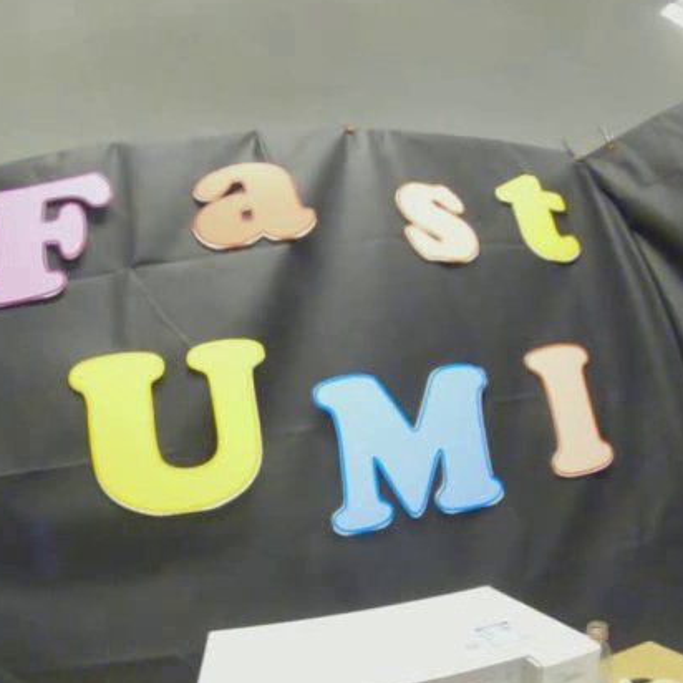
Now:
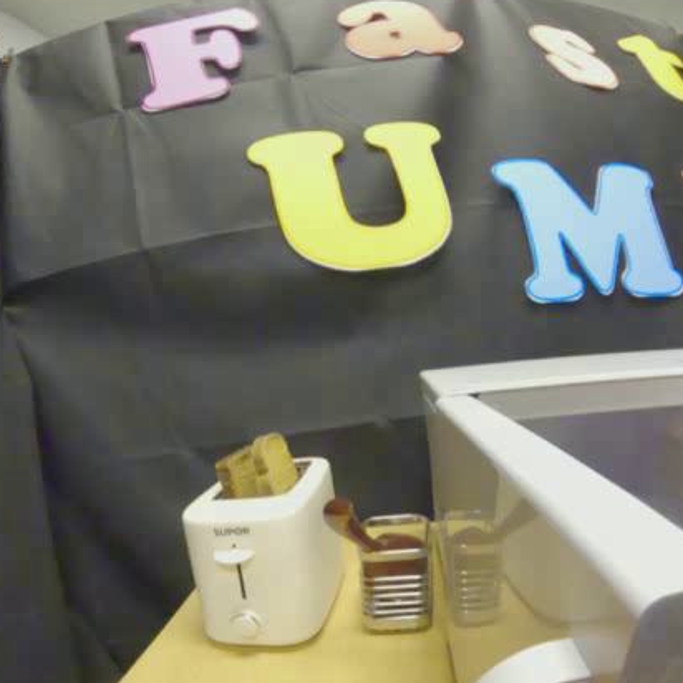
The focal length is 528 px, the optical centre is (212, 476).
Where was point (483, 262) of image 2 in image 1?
[293, 495]
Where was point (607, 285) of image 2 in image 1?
[418, 507]
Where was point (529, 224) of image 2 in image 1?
[343, 452]
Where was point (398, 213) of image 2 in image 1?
[209, 451]
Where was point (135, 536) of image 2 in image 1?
out of view
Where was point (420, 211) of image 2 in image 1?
[231, 448]
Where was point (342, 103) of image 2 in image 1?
[173, 310]
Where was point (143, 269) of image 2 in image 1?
out of view
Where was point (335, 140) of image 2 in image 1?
[157, 363]
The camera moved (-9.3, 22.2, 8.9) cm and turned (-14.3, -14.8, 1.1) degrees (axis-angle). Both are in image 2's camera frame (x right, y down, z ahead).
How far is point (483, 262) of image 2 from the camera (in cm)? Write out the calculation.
Same point in image 1: (293, 495)
Lens distortion: too large to triangulate
Estimated depth ≈ 74.3 cm
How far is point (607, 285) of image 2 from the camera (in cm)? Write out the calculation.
Same point in image 1: (418, 507)
Lens distortion: too large to triangulate
Estimated depth ≈ 68.7 cm
